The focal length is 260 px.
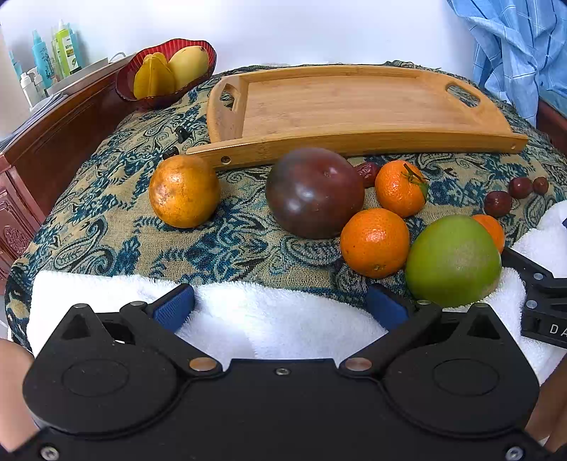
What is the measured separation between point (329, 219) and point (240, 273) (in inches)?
2.47

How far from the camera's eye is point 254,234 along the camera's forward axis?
0.18 m

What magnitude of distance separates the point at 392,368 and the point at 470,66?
95.4 centimetres

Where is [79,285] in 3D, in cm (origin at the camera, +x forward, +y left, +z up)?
(13.6, 13.6, -4.1)

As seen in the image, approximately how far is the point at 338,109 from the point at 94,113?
459 millimetres

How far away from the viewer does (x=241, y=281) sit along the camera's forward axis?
156 mm

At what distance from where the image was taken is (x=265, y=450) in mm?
35

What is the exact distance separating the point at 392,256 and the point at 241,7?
2.309ft

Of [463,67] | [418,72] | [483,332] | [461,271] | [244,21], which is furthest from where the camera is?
[463,67]

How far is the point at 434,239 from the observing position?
11.8 cm

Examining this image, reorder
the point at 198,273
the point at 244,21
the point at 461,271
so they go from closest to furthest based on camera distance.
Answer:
the point at 461,271, the point at 198,273, the point at 244,21

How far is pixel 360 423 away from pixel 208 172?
0.17 m

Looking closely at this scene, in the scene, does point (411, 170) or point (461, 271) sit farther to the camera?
point (411, 170)

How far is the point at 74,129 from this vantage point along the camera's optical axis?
343 millimetres

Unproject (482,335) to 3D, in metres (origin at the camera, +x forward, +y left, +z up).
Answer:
(0.069, -0.073, -0.040)

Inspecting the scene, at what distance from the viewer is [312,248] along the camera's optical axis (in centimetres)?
16.3

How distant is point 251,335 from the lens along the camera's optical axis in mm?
102

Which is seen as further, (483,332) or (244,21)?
(244,21)

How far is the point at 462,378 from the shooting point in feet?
0.15

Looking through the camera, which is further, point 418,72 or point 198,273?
point 418,72

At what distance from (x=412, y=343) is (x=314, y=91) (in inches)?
13.41

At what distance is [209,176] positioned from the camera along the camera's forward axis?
174mm

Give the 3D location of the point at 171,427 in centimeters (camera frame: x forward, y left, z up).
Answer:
(3.8, 2.2, -4.1)
